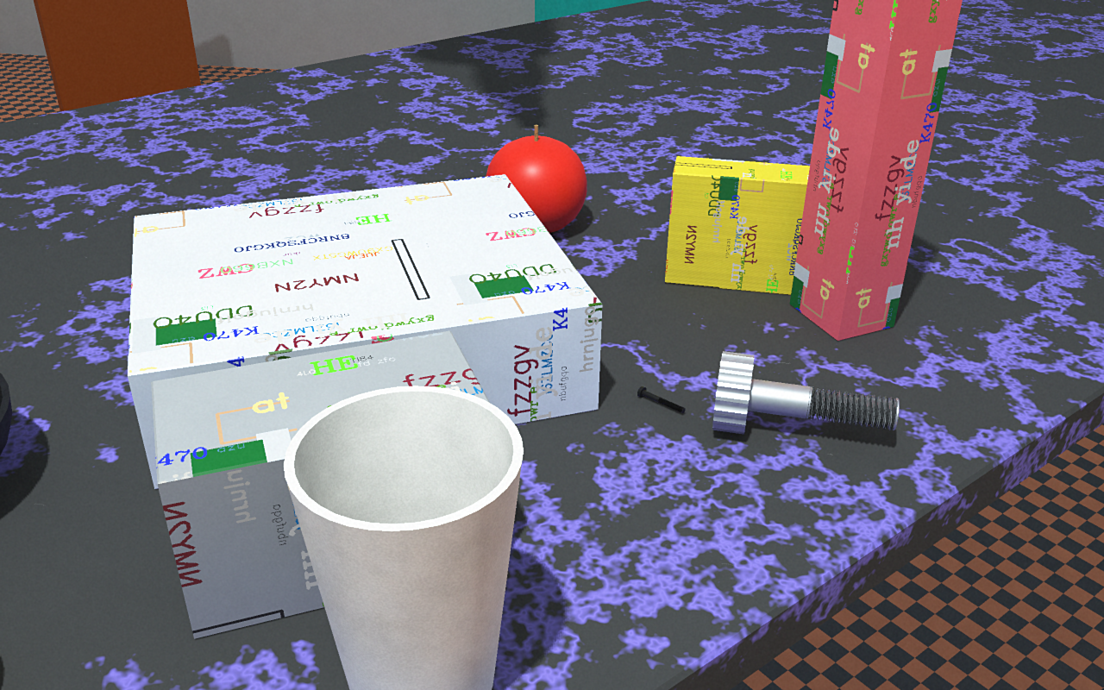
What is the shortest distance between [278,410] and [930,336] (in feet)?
1.227

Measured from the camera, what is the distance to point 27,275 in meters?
0.639

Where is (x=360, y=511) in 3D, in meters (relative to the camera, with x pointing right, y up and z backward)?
(-0.067, -0.058, -0.362)

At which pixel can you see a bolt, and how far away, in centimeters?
[659,399], 52.4 centimeters

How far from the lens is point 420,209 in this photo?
579mm

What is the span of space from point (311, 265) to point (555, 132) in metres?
0.392

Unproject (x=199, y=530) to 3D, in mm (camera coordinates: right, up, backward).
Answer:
(-124, -65, -366)

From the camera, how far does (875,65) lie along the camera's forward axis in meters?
0.507

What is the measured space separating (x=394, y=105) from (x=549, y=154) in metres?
0.307

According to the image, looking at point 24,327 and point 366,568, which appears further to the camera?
point 24,327

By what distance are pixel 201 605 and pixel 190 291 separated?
170 mm

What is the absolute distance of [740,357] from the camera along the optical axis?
1.622 ft

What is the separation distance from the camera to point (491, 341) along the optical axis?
481 millimetres

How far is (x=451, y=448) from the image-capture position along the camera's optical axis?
0.359 metres

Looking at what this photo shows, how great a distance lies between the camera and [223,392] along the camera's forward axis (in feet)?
1.303

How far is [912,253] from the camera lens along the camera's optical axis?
26.69 inches

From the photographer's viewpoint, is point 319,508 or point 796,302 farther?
point 796,302

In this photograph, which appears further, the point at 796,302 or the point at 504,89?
the point at 504,89
